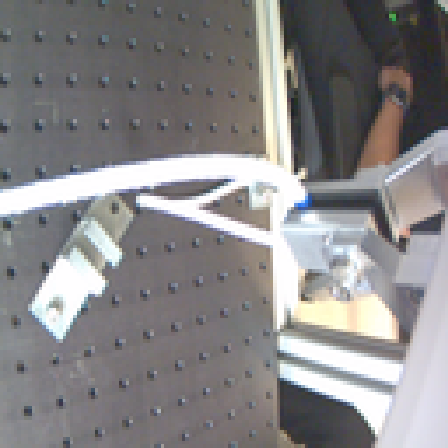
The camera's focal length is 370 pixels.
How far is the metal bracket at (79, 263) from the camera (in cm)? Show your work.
Physical size ≈ 3.0 cm
Endpoints: (61, 252), (103, 277)
Apparent size = √((103 - 61)² + (277 - 252)²) = 49 px
Depth = focal length × physical size / apparent size = 370 × 3.0 / 49 = 22.7 cm
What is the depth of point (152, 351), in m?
0.28
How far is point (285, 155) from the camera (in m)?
0.39
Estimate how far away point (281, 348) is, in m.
0.38
